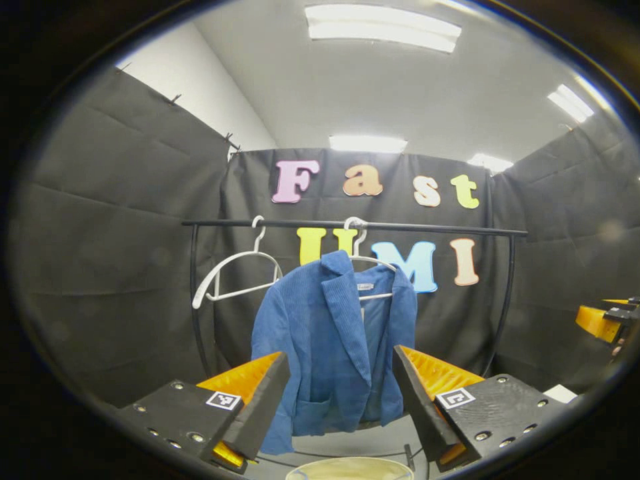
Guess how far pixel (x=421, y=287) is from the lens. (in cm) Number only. 91.0
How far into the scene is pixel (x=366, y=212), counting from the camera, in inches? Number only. 49.7
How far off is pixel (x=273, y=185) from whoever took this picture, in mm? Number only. 1317
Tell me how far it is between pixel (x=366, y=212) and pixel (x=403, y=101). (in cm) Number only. 193.0
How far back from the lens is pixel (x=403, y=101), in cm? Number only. 188.6
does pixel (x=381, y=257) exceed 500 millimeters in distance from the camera yes
